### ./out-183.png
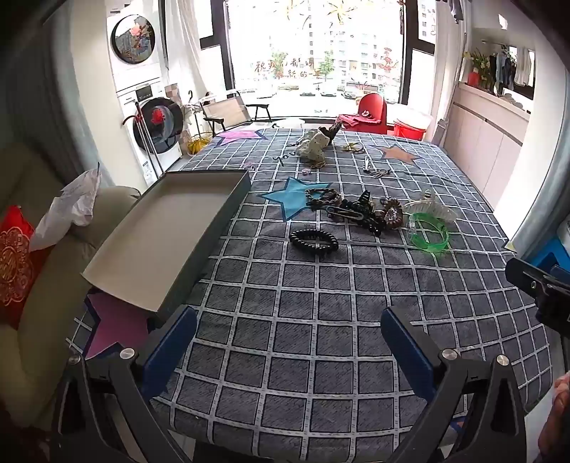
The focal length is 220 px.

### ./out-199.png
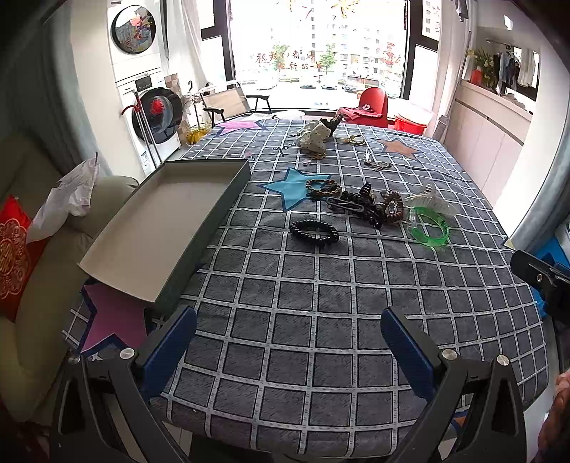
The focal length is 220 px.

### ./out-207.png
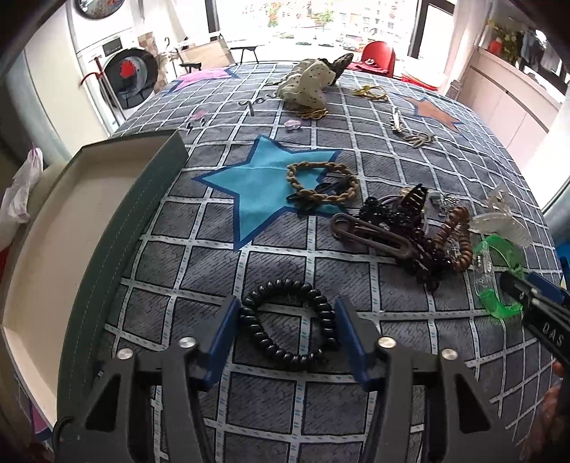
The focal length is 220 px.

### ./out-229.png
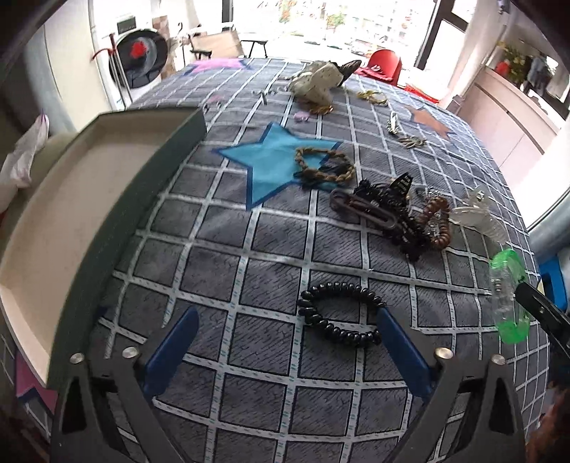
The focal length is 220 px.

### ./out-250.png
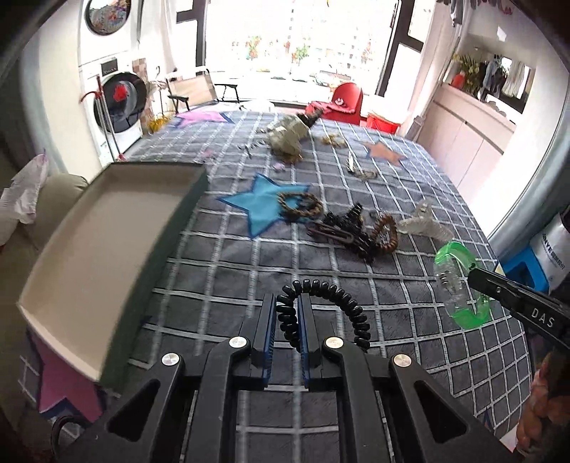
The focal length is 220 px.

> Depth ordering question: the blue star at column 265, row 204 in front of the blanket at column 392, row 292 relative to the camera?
no
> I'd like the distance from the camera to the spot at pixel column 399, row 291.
22.6 centimeters
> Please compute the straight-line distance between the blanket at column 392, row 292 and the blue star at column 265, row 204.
19.4 centimeters
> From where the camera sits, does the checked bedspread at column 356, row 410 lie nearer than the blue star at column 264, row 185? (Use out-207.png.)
yes
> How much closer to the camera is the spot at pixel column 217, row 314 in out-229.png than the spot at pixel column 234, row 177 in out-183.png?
25.7 centimeters
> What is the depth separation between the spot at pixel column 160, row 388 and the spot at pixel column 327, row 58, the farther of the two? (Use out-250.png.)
141.8 centimeters
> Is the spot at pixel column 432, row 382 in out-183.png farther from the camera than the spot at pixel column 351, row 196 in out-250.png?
no
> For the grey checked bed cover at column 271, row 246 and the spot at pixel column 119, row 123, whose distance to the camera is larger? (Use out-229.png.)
the spot at pixel column 119, row 123
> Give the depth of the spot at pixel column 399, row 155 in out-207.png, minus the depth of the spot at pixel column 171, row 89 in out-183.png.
-128.7 centimeters
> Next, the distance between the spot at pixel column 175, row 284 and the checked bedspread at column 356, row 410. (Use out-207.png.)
13.9 centimeters
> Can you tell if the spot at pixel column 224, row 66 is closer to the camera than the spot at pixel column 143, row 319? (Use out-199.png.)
no
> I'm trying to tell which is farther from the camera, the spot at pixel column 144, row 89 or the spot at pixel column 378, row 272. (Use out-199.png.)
the spot at pixel column 144, row 89
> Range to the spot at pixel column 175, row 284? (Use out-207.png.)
13.4 centimeters
